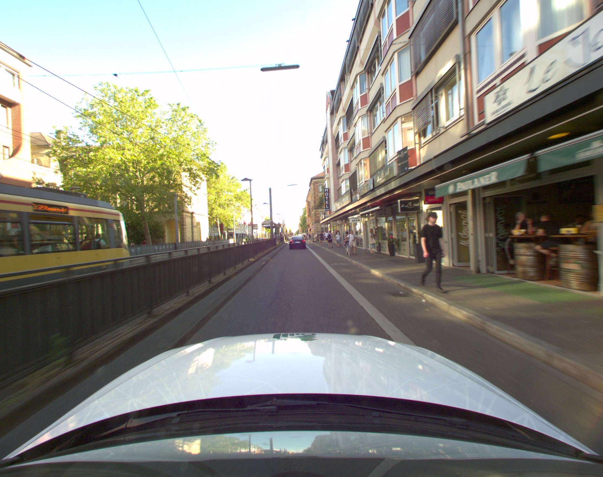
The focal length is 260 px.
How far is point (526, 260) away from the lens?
6751 mm

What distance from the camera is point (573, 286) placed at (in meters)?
5.60

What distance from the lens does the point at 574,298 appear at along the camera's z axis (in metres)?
5.07

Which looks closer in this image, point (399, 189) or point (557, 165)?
point (557, 165)

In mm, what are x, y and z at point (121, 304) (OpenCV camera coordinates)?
(-2324, 835, 3329)

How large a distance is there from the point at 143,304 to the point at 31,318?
1652mm

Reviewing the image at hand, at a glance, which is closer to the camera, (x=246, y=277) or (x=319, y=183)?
(x=246, y=277)

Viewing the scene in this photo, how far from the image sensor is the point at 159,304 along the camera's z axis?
4.23 metres

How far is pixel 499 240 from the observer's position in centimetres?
785

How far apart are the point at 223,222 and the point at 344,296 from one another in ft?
198

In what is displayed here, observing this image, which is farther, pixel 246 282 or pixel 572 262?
pixel 246 282

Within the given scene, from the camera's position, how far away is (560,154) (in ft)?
14.1

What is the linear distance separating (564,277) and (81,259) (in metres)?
14.1

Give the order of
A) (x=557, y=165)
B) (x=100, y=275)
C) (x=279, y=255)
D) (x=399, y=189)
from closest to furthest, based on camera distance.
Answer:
(x=100, y=275), (x=557, y=165), (x=399, y=189), (x=279, y=255)

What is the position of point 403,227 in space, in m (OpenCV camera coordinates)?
(5.32, -0.59, 14.05)

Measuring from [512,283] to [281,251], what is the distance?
2034cm

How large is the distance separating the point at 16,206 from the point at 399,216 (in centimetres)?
1542

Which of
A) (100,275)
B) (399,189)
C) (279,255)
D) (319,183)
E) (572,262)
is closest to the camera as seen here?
(100,275)

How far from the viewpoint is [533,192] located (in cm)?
978

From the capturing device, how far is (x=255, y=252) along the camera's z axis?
1449 cm

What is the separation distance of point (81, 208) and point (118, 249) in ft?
8.44

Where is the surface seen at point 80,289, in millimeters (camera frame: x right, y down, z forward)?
(-2318, 528, 2681)

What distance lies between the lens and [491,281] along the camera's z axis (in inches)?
272
